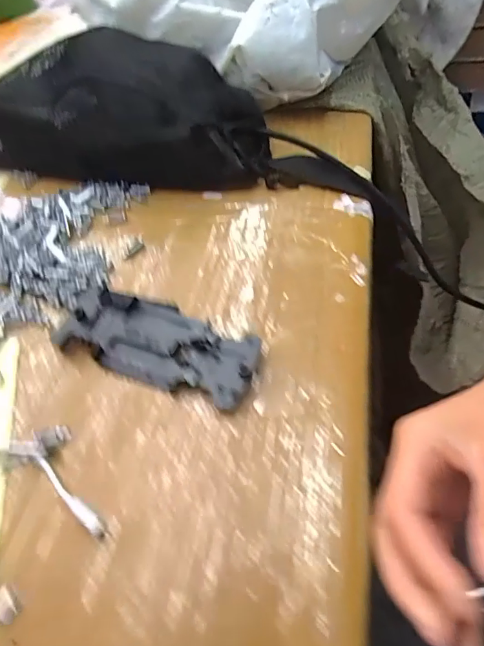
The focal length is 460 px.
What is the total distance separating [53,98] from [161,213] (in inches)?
5.00

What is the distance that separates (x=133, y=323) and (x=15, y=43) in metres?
0.559

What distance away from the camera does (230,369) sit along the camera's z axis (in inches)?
9.91

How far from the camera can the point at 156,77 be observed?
1.174 feet

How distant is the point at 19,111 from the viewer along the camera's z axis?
36.7 centimetres

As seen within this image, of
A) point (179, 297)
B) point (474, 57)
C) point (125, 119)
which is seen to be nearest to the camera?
point (179, 297)

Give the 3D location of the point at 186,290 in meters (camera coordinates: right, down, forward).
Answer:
(-0.036, -0.022, 0.301)

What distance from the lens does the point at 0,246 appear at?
34.8 centimetres

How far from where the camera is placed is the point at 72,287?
0.314 m

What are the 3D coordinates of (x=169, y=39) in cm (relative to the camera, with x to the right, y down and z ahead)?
(-6.8, -26.8, 42.3)

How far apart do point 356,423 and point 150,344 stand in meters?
0.126

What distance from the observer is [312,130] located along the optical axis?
41.0 centimetres

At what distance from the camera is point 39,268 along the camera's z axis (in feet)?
1.072

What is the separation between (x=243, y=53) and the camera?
37.4cm

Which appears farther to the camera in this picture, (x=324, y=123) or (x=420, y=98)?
(x=420, y=98)

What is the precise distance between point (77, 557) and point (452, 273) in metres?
0.582

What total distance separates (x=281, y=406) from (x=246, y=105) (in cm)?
27.1

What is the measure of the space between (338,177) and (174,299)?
16.8cm

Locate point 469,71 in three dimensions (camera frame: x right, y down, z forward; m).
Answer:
(0.373, -0.412, 0.719)

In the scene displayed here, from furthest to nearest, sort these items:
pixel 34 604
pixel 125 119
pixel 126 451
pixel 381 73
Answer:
1. pixel 381 73
2. pixel 125 119
3. pixel 126 451
4. pixel 34 604

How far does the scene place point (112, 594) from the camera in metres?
0.202

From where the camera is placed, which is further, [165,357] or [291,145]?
[291,145]

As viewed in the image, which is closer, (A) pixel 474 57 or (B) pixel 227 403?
(B) pixel 227 403
